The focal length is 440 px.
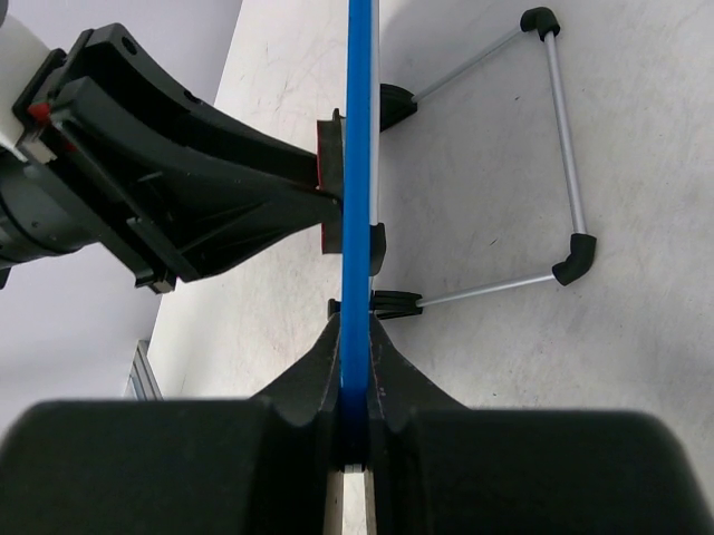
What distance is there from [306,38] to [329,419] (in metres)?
0.505

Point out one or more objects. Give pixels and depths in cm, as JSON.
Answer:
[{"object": "stand", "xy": [563, 123], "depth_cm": 22.0}]

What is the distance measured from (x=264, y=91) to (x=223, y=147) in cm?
37.6

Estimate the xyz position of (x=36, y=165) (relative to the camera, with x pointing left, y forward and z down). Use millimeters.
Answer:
(121, 162, -41)

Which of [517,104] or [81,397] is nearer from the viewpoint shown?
[517,104]

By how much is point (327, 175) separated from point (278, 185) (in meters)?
0.027

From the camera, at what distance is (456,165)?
0.898 ft

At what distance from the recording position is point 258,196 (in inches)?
8.15

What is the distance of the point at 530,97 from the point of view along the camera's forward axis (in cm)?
23.9

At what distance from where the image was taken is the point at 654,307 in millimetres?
177

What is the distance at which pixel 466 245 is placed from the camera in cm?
25.8

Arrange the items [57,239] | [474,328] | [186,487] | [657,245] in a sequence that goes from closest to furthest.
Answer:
[186,487]
[657,245]
[57,239]
[474,328]

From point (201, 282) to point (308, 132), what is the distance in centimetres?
29.1

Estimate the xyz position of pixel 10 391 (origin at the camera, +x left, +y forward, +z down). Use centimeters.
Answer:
(58.6, 72.6, 19.9)

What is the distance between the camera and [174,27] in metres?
0.696

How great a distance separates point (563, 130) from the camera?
0.718 ft

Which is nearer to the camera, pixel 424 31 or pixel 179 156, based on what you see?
pixel 179 156

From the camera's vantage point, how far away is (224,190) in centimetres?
19.9
